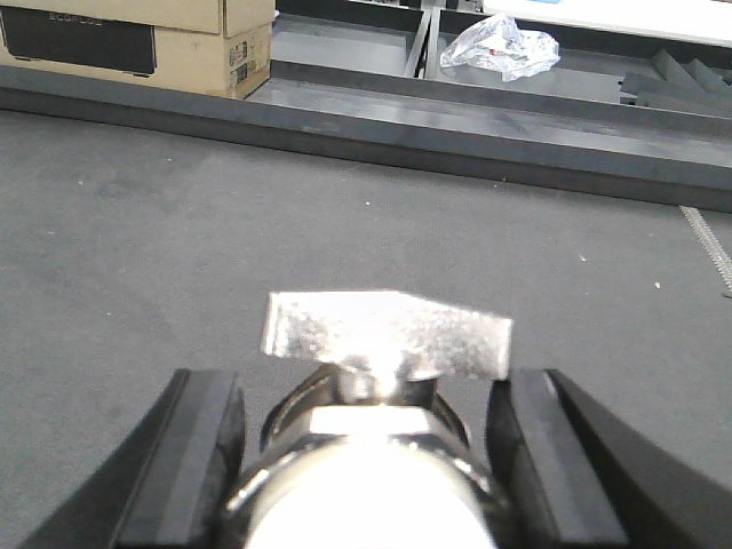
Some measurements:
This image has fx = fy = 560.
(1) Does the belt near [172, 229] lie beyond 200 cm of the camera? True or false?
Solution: false
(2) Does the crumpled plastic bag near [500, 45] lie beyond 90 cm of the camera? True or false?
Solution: true
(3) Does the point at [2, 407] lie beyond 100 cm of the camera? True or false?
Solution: false
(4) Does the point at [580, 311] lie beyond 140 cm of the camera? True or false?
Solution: false
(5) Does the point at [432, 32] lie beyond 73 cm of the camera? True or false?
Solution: true
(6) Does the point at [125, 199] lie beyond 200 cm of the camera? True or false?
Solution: false
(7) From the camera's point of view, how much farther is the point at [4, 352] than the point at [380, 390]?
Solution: That's about 46.4 cm.
